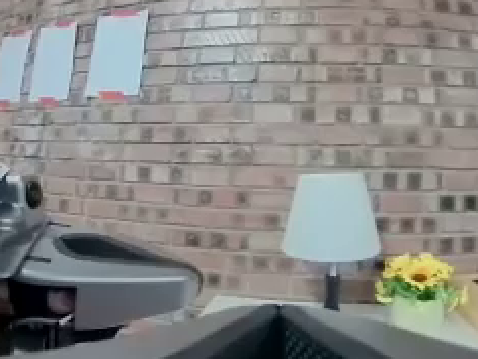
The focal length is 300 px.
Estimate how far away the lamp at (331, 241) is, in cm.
61.2
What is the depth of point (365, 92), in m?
0.83
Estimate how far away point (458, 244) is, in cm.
77.1
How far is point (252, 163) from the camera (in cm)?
84.3
